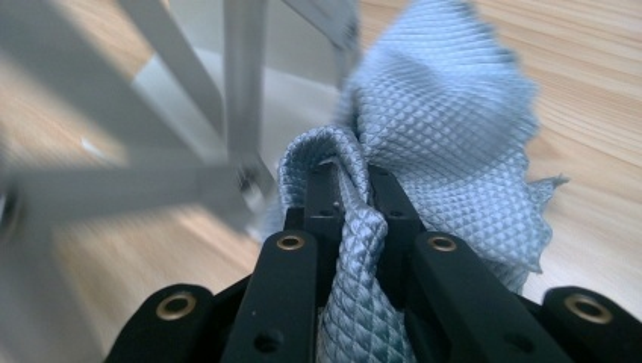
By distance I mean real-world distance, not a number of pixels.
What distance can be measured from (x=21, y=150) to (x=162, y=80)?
0.292 feet

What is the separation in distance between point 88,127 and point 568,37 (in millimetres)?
259

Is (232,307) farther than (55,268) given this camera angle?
No

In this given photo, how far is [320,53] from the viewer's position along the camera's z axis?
0.600 ft

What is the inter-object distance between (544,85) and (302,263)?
0.148 metres

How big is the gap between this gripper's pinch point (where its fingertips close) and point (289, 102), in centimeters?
7.9

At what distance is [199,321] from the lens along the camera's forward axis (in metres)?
0.054

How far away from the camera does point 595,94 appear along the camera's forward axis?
0.469 ft

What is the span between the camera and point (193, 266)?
139 mm

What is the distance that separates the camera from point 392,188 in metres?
0.092

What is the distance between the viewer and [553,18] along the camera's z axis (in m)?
0.166

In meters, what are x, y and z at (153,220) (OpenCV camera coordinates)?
(-0.077, 0.018, 0.152)

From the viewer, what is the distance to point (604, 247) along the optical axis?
0.116m

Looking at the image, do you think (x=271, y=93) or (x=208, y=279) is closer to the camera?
(x=208, y=279)

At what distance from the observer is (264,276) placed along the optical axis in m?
0.061

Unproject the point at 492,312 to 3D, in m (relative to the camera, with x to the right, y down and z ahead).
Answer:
(0.027, 0.021, 0.052)

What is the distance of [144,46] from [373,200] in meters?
0.200

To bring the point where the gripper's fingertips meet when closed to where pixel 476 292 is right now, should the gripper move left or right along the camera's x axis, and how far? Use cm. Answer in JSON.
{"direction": "right", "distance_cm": 1.8}

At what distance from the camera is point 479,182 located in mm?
112

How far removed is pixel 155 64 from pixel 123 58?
2.7cm

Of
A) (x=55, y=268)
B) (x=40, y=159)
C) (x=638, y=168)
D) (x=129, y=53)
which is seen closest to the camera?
(x=638, y=168)

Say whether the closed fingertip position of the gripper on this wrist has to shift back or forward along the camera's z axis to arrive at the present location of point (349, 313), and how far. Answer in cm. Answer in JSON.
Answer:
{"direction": "back", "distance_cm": 4.1}

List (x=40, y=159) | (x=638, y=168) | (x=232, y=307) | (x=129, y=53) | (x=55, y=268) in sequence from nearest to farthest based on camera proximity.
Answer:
(x=232, y=307) < (x=638, y=168) < (x=55, y=268) < (x=40, y=159) < (x=129, y=53)

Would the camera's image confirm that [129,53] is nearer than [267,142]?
No

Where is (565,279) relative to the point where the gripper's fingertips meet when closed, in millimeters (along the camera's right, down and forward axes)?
(76, 27, 0)

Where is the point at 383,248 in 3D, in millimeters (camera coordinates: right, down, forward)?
(15, 16, 79)

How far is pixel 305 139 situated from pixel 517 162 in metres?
0.070
